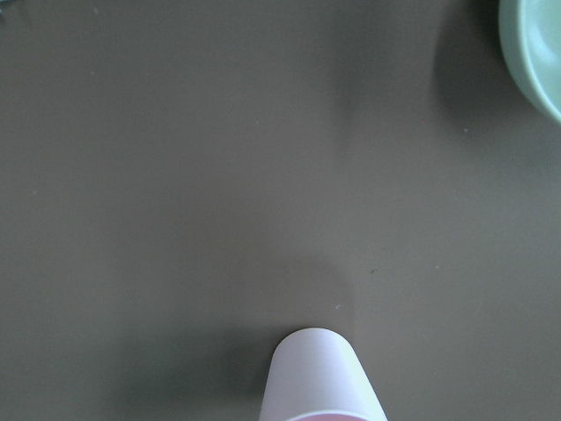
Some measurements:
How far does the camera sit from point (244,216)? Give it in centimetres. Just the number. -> 25.3
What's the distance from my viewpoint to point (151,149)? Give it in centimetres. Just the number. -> 24.0
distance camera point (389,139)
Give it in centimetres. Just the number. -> 23.9
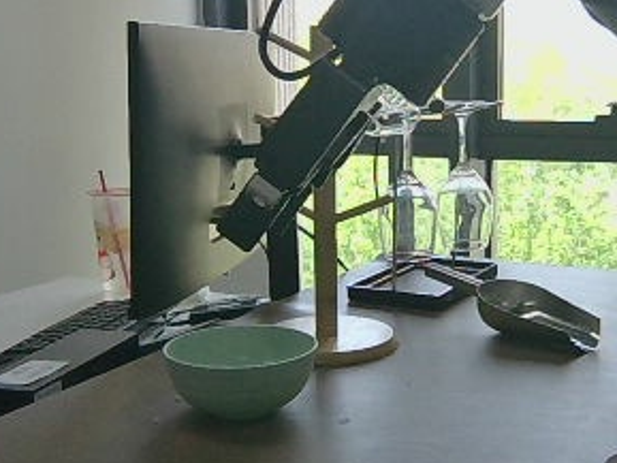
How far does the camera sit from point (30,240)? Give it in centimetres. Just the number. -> 262.7
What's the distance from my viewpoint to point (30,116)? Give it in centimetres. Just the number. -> 260.0
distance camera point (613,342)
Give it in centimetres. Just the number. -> 104.1
